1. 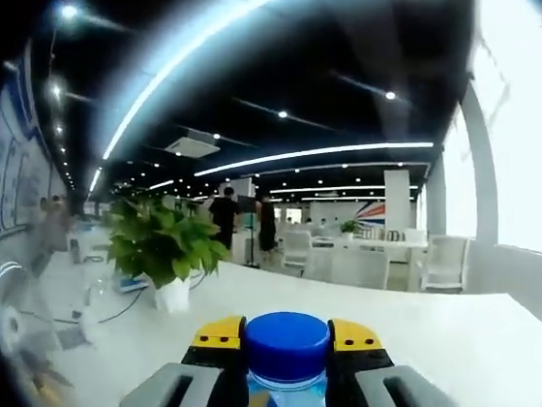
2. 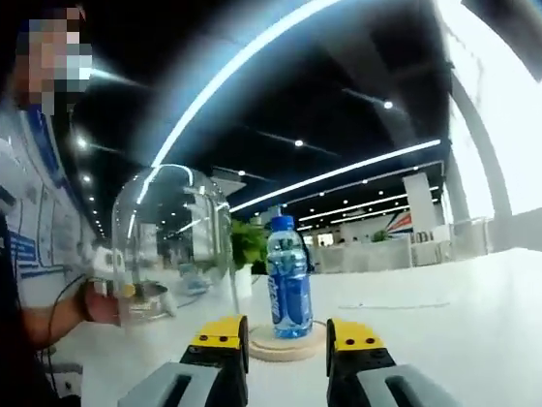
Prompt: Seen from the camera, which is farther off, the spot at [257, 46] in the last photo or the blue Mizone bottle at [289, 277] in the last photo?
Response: The spot at [257, 46] in the last photo

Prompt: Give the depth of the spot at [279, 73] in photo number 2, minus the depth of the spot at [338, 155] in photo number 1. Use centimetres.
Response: -214.3 cm

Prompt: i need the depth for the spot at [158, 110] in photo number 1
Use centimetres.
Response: Approximately 290.5 cm

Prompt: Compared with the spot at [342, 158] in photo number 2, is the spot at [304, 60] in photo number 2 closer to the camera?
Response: Yes

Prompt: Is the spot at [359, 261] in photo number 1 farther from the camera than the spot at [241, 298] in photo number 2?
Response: Yes

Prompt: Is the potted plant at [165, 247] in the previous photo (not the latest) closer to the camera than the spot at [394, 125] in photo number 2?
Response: Yes

